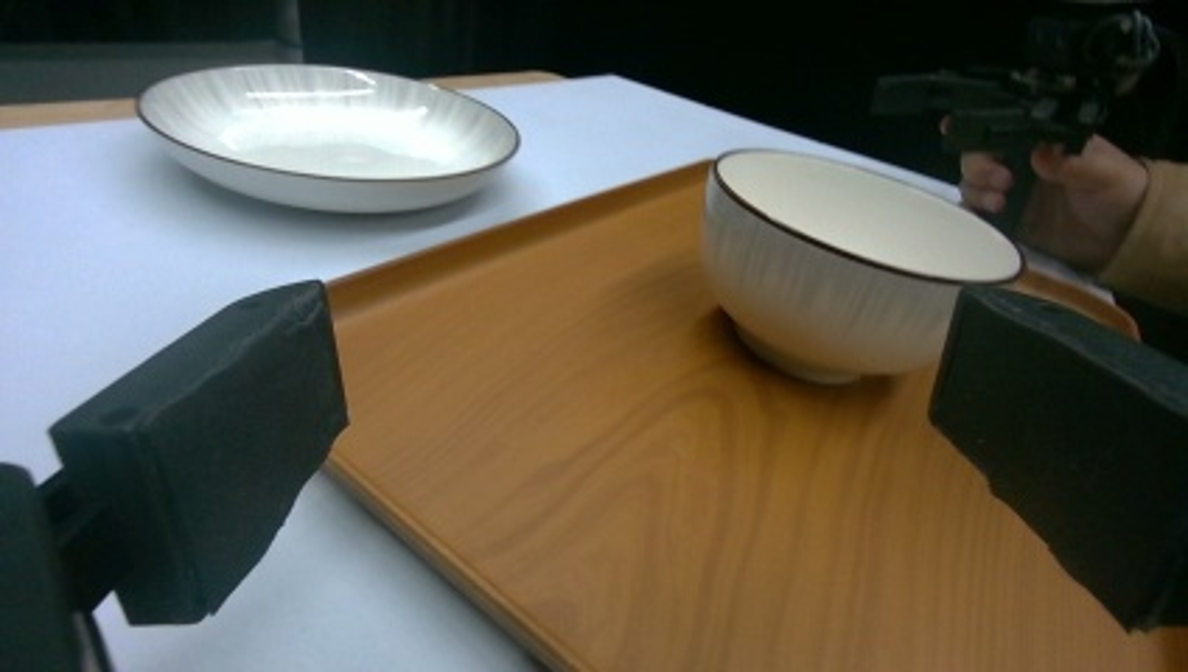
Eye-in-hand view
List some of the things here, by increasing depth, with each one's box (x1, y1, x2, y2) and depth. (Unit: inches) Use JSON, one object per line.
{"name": "white bowl", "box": [703, 148, 1023, 384], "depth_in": 7.3}
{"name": "brown wooden tray", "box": [328, 165, 1188, 672], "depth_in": 7.7}
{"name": "white bowl", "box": [137, 64, 518, 213], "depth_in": 13.5}

